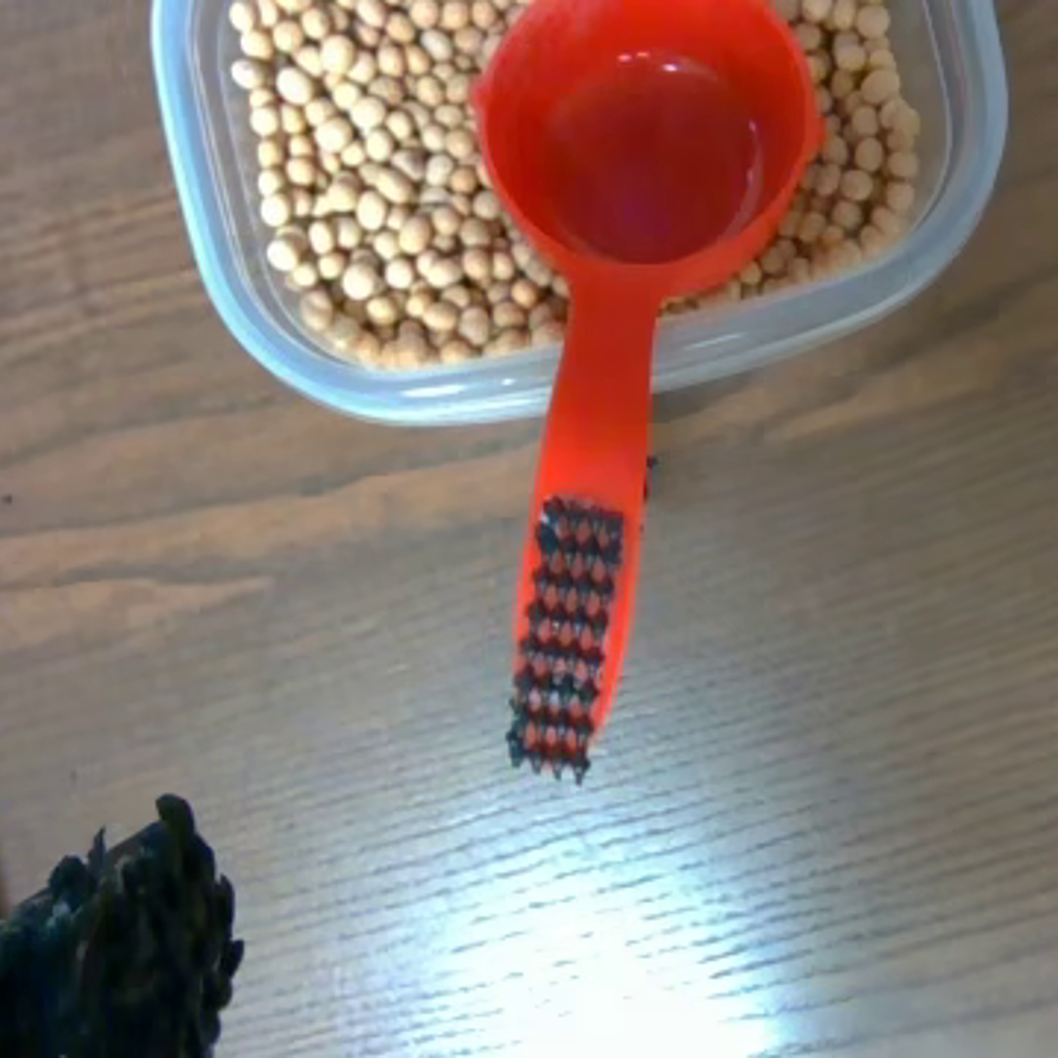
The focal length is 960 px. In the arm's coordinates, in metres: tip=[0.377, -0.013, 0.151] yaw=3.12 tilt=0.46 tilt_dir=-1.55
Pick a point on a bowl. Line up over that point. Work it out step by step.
Bowl: pixel (718, 342)
Spot straight below the gripper: (676, 676)
Error right in the picture ≈ 0.008 m
Error up in the picture ≈ 0.074 m
Picture right, in the arm's axes = (cos(yaw), sin(yaw)) = (cos(3.12), sin(3.12)) = (-1.000, 0.022)
Picture up, in the arm's axes = (-sin(yaw), cos(yaw)) = (-0.022, -1.000)
Move = error right × picture right + error up × picture up = 0.008 × (-1.000, 0.022) + 0.074 × (-0.022, -1.000) = (-0.010, -0.074) m
Target = tip + move = (0.377, -0.013) + (-0.010, -0.074) = (0.367, -0.087) m
Length of the move = √((-0.010)² + (-0.074)²) = 0.075 m
Lined up before moving (within 0.02 m)? 0.075 ≥ 0.02, so no
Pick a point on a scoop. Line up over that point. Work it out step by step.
Scoop: pixel (648, 113)
Spot straight below the gripper: (676, 676)
Error right in the picture ≈ -0.007 m
Error up in the picture ≈ 0.128 m
Picture right, in the arm's axes = (cos(yaw), sin(yaw)) = (cos(3.12), sin(3.12)) = (-1.000, 0.022)
Picture up, in the arm's axes = (-sin(yaw), cos(yaw)) = (-0.022, -1.000)
Move = error right × picture right + error up × picture up = -0.007 × (-1.000, 0.022) + 0.128 × (-0.022, -1.000) = (0.004, -0.128) m
Target = tip + move = (0.377, -0.013) + (0.004, -0.128) = (0.381, -0.141) m
Length of the move = √(0.004² + (-0.128)²) = 0.128 m
Lined up before moving (within 0.02 m)? 0.128 ≥ 0.02, so no
